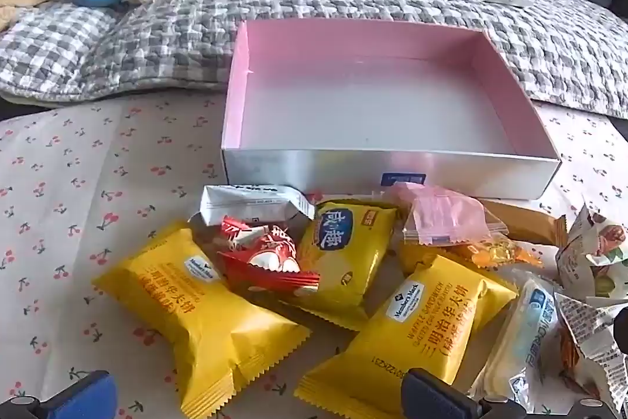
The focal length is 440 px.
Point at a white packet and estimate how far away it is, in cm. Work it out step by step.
Location: (254, 205)
Opposite edges: (200, 205), (312, 205)
Size in the image = 312 - 200 = 112 px
Actual size ≈ 7.0 cm
Depth = focal length * actual size / size in the image = 440 * 7.0 / 112 = 27.5 cm
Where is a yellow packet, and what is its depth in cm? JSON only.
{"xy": [225, 340], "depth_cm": 20.8}
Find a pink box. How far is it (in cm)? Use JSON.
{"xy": [332, 105], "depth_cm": 37.0}
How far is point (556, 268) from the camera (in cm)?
25.8
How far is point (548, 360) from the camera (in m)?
0.209
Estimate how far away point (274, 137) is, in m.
0.351
